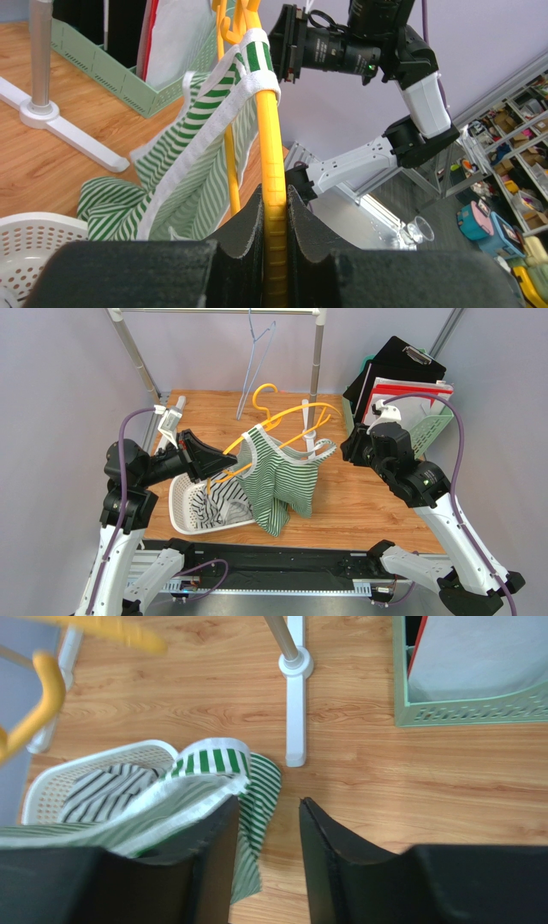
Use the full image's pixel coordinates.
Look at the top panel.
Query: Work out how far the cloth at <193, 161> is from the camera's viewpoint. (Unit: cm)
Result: Approximately 17.6 cm
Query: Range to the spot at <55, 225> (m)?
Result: Approximately 0.378 m
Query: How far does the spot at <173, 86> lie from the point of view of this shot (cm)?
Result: Approximately 68.8 cm
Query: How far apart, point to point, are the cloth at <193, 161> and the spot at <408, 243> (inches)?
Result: Approximately 38.5 in
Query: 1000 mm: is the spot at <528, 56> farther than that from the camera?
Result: No
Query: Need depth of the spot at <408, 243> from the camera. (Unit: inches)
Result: Approximately 37.7 in
